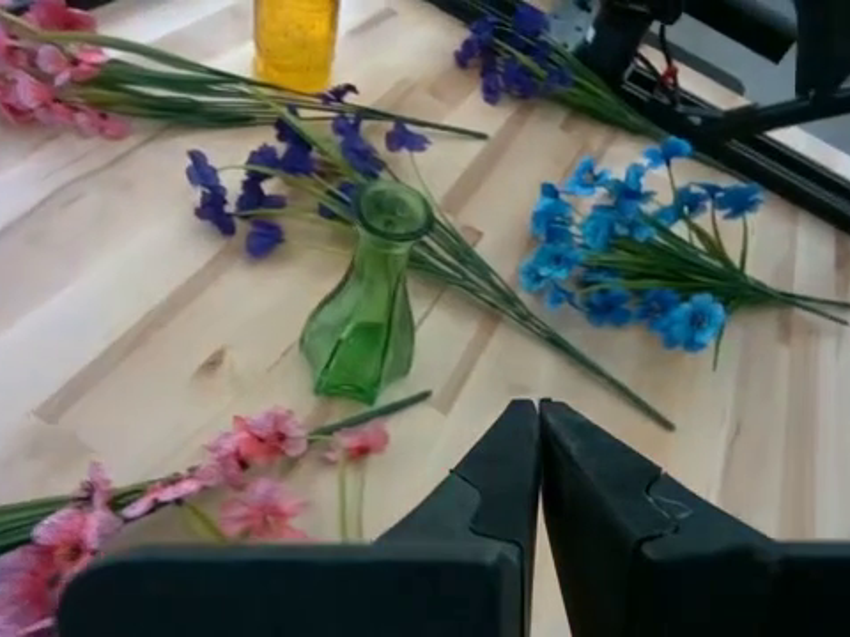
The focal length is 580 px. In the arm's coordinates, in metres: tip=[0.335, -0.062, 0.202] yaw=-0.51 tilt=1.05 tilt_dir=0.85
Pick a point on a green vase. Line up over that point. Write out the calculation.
Green vase: pixel (365, 303)
Spot straight below the gripper: (353, 626)
Offset right in the image ≈ -0.026 m (as if seen from straight overhead; perspective puts the point's pixel right of the landing spot)
Offset up in the image ≈ 0.129 m
Image right, in the arm's axes = (cos(yaw), sin(yaw)) = (cos(-0.51), sin(-0.51)) = (0.873, -0.488)
Image up, in the arm's axes = (-sin(yaw), cos(yaw)) = (0.488, 0.873)
Move = offset right × image right + offset up × image up = -0.026 × (0.873, -0.488) + 0.129 × (0.488, 0.873) = (0.040, 0.125) m
Goal = tip + move = (0.335, -0.062) + (0.040, 0.125) = (0.375, 0.063) m
Distance to move = √(0.040² + 0.125²) = 0.131 m
Lined up before moving (within 0.02 m)? 0.131 ≥ 0.02, so no
